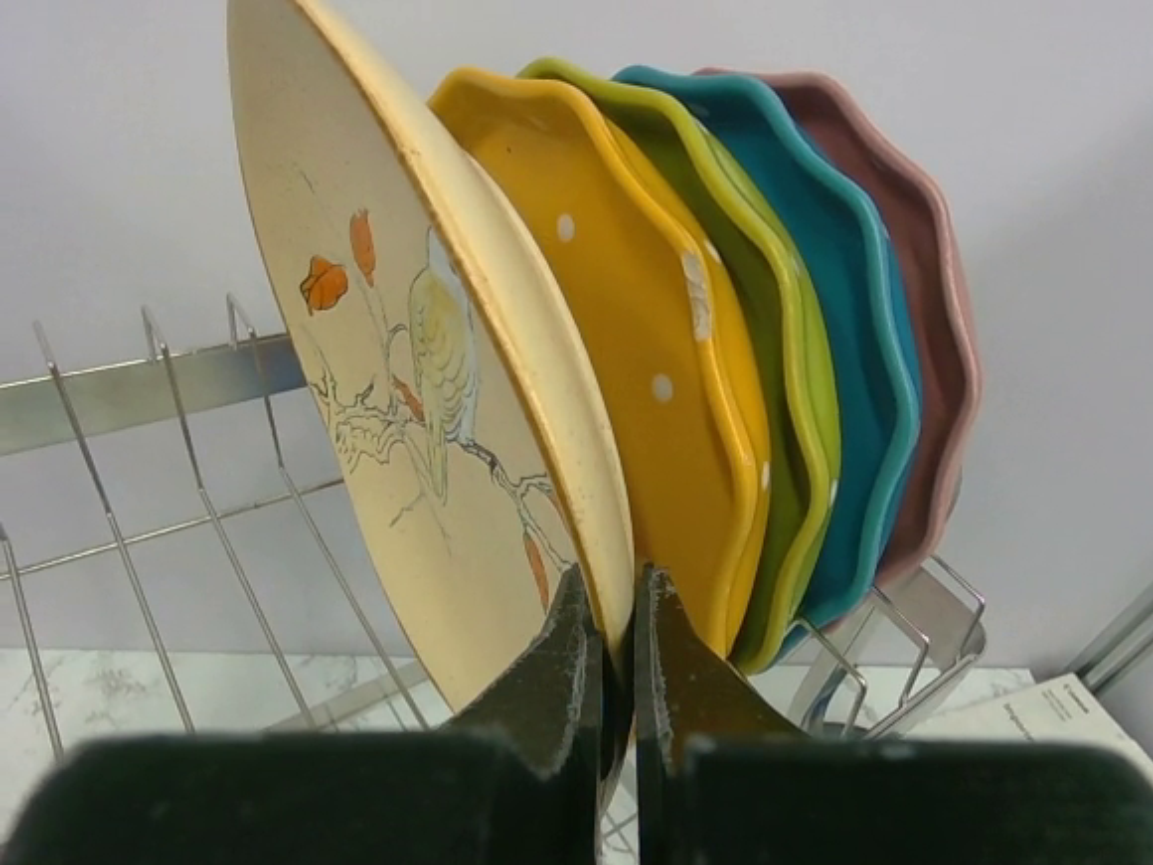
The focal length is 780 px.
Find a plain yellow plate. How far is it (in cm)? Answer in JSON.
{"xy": [651, 299], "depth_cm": 16.4}
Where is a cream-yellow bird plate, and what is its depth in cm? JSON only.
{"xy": [444, 358], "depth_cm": 18.5}
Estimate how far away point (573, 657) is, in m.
0.099
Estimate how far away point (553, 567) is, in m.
0.173
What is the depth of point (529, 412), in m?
0.108
